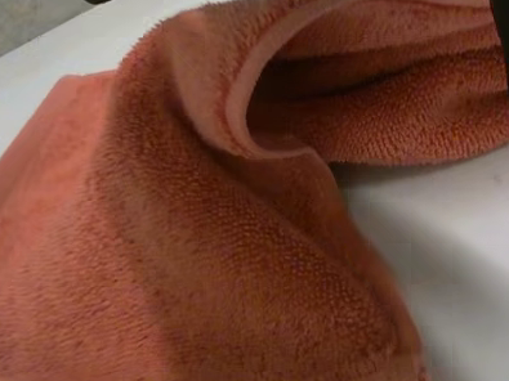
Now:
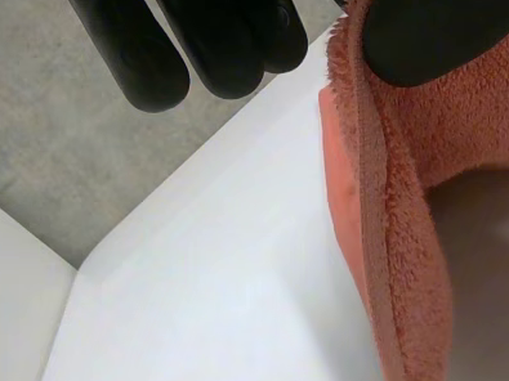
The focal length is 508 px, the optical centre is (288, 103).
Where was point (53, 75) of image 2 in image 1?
out of view
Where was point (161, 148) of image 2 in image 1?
out of view
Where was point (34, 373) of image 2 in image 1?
out of view
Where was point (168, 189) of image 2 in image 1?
out of view
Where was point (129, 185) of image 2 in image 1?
out of view
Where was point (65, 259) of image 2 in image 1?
out of view
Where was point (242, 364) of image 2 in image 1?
out of view
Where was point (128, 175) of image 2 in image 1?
out of view
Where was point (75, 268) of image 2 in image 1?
out of view
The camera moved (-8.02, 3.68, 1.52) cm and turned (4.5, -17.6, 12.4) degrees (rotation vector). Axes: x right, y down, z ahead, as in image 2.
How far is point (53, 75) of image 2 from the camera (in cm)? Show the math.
Match in image 1: out of view, so can't triangulate
Estimated depth ≈ 63.4 cm
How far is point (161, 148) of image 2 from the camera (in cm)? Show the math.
Match in image 1: out of view, so can't triangulate
Estimated depth ≈ 68.3 cm
